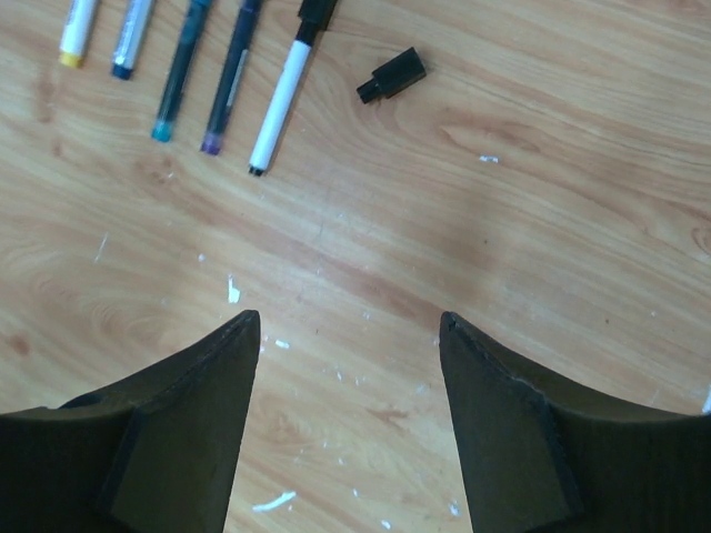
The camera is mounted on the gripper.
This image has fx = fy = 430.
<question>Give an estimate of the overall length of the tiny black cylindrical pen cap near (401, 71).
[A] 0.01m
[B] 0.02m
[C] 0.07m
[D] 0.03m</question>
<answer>[D]</answer>
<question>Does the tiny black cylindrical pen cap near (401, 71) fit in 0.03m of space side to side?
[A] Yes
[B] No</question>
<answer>[A]</answer>
